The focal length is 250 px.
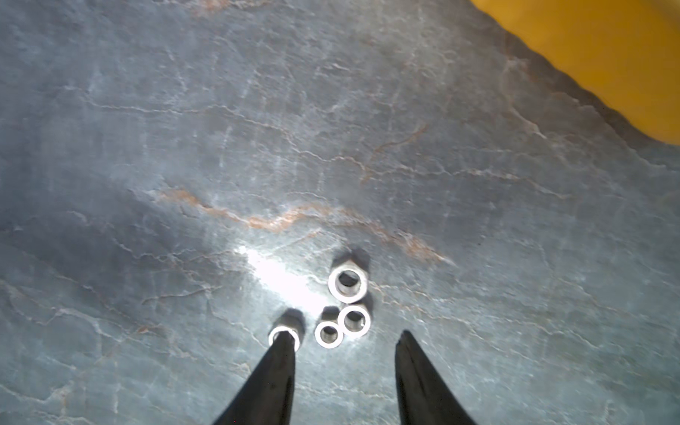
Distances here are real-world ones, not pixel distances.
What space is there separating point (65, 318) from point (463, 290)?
0.249 m

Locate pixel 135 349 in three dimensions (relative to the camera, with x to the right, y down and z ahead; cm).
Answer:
(-13.2, 8.2, 16.5)

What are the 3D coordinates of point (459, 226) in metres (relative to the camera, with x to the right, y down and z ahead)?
(0.067, 0.007, 0.139)

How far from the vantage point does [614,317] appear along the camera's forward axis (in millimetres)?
144

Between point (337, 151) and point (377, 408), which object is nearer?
point (337, 151)

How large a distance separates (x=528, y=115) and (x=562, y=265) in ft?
0.264

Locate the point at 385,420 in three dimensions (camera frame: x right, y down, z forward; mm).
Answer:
(30, 124, 164)

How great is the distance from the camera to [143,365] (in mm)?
167

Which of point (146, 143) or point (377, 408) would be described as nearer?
point (146, 143)

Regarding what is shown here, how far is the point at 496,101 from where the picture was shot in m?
0.126

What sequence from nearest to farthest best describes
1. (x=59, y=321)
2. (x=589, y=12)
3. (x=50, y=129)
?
(x=589, y=12) < (x=50, y=129) < (x=59, y=321)

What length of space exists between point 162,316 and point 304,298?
91 millimetres

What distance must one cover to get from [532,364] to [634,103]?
0.465 feet

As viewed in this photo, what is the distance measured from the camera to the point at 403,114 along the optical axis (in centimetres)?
13.0

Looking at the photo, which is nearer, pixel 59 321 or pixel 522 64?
pixel 522 64

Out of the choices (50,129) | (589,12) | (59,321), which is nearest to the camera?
(589,12)

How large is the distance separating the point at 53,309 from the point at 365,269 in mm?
200

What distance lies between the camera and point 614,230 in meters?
0.135

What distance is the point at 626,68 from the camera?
0.117 m

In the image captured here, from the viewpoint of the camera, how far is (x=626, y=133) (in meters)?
0.126

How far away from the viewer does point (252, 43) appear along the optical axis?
0.418 ft

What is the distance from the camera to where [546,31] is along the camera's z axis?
11.7 centimetres

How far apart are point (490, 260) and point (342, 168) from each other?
0.314 feet
